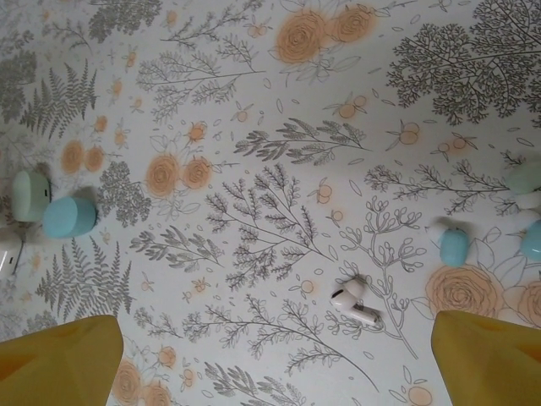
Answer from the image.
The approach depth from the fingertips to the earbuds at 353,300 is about 4 in.
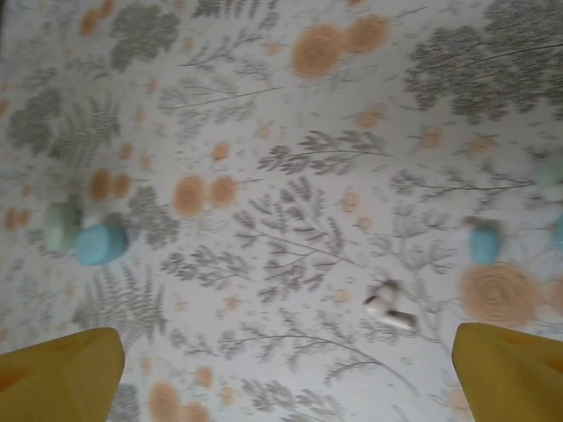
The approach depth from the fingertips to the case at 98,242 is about 9 in.
